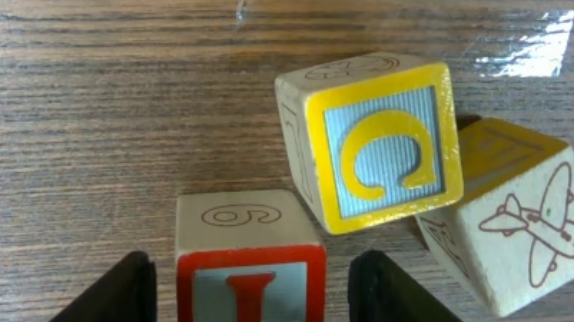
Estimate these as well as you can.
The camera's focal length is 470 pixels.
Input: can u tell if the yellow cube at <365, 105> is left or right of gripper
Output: right
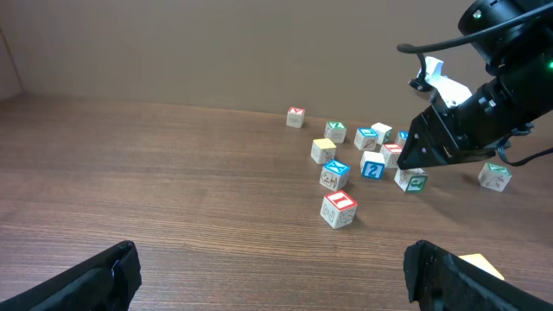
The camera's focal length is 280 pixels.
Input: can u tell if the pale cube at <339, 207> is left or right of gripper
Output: right
